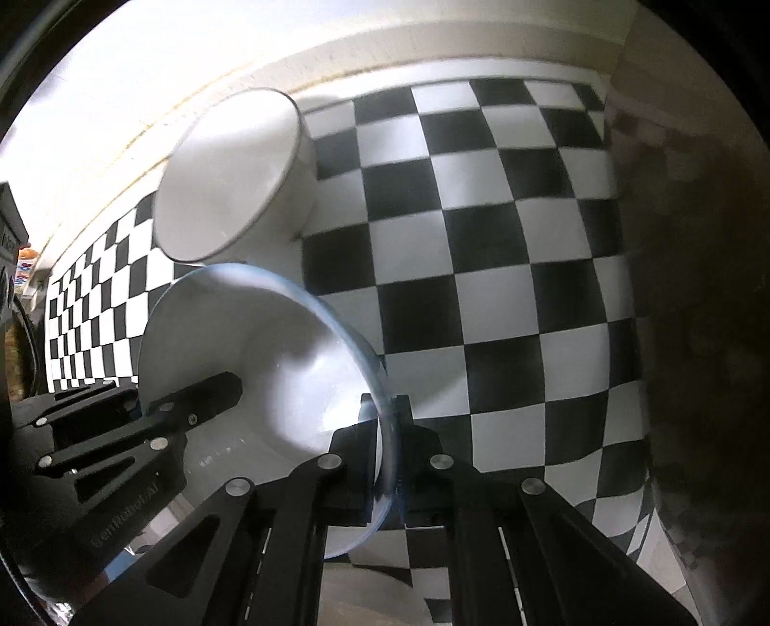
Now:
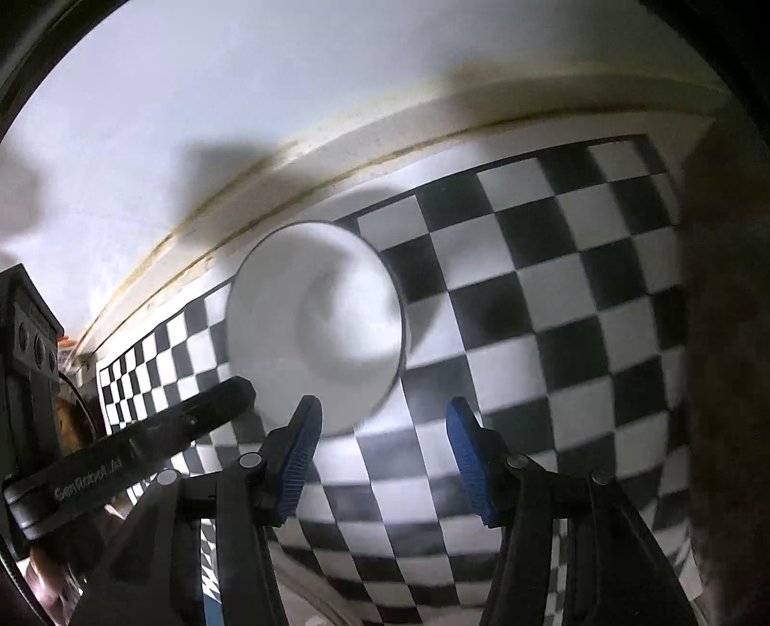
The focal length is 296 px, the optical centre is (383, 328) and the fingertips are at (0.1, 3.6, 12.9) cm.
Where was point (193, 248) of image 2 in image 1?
[159, 147]
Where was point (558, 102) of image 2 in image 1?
[504, 48]
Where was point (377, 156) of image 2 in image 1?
[330, 74]
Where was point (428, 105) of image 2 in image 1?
[379, 32]
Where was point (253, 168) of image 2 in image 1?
[225, 75]
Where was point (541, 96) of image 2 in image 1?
[489, 40]
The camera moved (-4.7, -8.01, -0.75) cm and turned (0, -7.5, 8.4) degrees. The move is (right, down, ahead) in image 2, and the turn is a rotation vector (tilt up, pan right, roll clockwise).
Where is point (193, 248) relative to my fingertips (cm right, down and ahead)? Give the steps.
Same point in image 1: (159, 147)
Lens distortion: too large to triangulate
Estimated depth ≈ 23.8 cm
Right of the camera ≈ -18.6 cm
Down from the camera ≈ -7.8 cm
From the fingertips = (right, down, depth) − fingertips = (-18.6, -7.8, 23.8) − (0.1, 3.6, 12.9) = (-18.7, -11.4, 10.9) cm
If I closed now, would that point be between the fingertips? no
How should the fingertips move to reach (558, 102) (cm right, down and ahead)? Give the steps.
Same point in image 1: (504, 48)
Lens distortion: too large to triangulate
Estimated depth ≈ 14.0 cm
Right of the camera ≈ 12.8 cm
Down from the camera ≈ -16.6 cm
From the fingertips = (right, down, depth) − fingertips = (12.8, -16.6, 14.0) − (0.1, 3.6, 12.9) = (12.7, -20.2, 1.1) cm
If I closed now, would that point be between the fingertips? no
